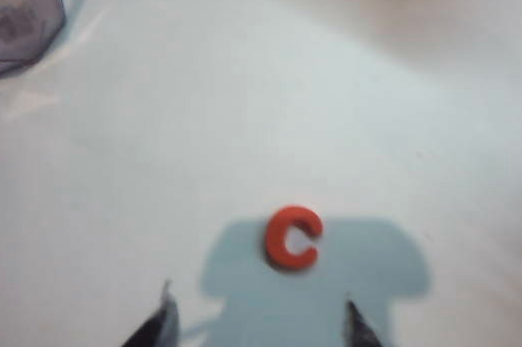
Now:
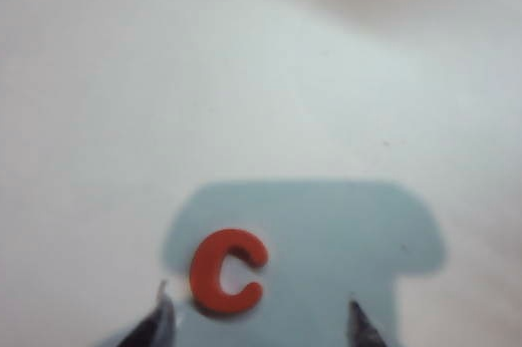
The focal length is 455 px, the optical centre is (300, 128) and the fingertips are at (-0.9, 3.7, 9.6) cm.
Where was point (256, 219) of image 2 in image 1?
[317, 200]
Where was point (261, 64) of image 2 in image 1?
[325, 86]
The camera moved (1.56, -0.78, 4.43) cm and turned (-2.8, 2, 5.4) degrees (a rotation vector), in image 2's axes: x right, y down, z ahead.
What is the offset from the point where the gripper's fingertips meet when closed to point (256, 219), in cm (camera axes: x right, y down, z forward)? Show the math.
Same point in image 1: (317, 200)
Lens distortion: small
Corrected for the turn = (317, 200) rotated by (2.8, -2, -5.4) degrees = (307, 176)
Shift in x = 307 - 256 = 51 px
Pixels from centre = 307 - 300 = 7 px
Depth = (focal length × move right - pixels from centre × move ahead) / shift = (455 × 1.56 - 7 × 4.43) / 51 = (709.8 - 31.01) / 51 = 678.79 / 51 = 13.3 cm
Right of the camera = (x - centre x) × depth / focal length = (256 - 300) × 13.3 / 455 = -1.3 cm
Down from the camera = (y - centre y) × depth / focal length = (219 - 128) × 13.3 / 455 = 2.7 cm
From the fingertips = (right, down, depth) - fingertips = (-1.3, 2.7, 13.3) - (-0.9, 3.7, 9.6) = (-0.4, -1.0, 3.7) cm
Would closing now pinch that exact spot? no
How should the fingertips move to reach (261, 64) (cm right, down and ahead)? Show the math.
Same point in image 1: (325, 86)
Lens distortion: small
Corrected for the turn = (325, 86) rotated by (2.8, -2, -5.4) degrees = (304, 62)
Shift in x = 304 - 261 = 43 px
Pixels from centre = 304 - 300 = 4 px
Depth = (focal length × move right - pixels from centre × move ahead) / shift = (455 × 1.56 - 4 × 4.43) / 43 = (709.8 - 17.72) / 43 = 692.08 / 43 = 16.1 cm
Right of the camera = (x - centre x) × depth / focal length = (261 - 300) × 16.1 / 455 = -1.4 cm
Down from the camera = (y - centre y) × depth / focal length = (64 - 128) × 16.1 / 455 = -2.3 cm
From the fingertips = (right, down, depth) - fingertips = (-1.4, -2.3, 16.1) - (-0.9, 3.7, 9.6) = (-0.5, -6.0, 6.5) cm
Would closing now pinch that exact spot? no
